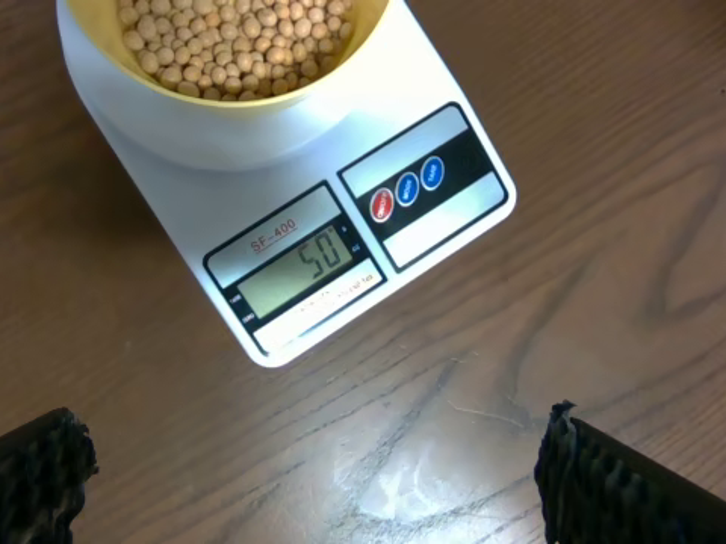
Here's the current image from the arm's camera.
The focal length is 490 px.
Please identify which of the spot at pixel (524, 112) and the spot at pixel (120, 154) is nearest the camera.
the spot at pixel (120, 154)
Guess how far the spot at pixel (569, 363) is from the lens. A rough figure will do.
262 millimetres
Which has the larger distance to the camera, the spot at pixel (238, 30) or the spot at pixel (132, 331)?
the spot at pixel (132, 331)
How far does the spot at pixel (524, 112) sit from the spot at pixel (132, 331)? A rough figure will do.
227 millimetres
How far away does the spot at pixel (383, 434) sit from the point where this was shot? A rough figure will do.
245 millimetres
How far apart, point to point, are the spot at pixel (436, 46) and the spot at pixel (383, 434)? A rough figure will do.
200 millimetres
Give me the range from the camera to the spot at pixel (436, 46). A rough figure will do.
257 millimetres
